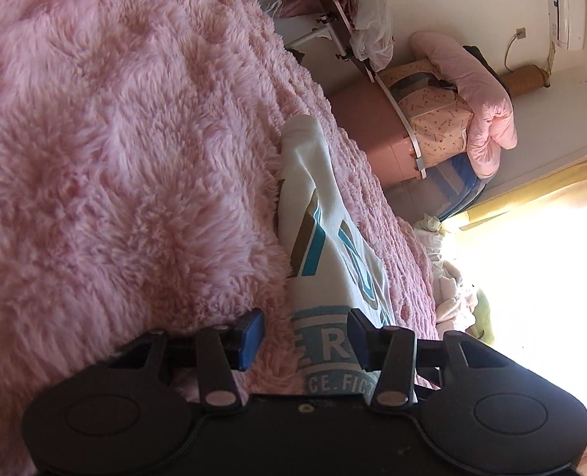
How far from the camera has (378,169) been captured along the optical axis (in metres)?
1.425

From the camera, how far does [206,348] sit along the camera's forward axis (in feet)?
0.262

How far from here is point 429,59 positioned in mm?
1230

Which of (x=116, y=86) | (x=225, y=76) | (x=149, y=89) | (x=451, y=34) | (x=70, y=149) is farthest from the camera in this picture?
(x=451, y=34)

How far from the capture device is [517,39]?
1182 mm

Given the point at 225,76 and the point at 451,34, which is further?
the point at 451,34

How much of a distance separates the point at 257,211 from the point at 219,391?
0.490ft

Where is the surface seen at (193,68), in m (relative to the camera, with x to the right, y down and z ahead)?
(-0.074, -0.123, 0.178)

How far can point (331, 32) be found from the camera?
109.8cm

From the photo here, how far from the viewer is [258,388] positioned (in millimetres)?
136

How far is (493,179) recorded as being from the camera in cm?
145.1

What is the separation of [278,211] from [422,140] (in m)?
1.276

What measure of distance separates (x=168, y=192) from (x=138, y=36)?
110 millimetres

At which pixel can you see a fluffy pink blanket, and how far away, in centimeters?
[123, 165], 10.9 centimeters

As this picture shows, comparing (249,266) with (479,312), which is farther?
(479,312)

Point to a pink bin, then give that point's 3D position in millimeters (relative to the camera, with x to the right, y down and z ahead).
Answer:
[377,126], at (401, -542, 1306)

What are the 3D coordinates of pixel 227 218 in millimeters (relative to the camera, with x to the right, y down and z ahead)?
(-36, -11, 158)

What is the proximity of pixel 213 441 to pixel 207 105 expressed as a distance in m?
0.189

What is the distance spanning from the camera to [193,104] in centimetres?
16.8

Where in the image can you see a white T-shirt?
[318, 240]
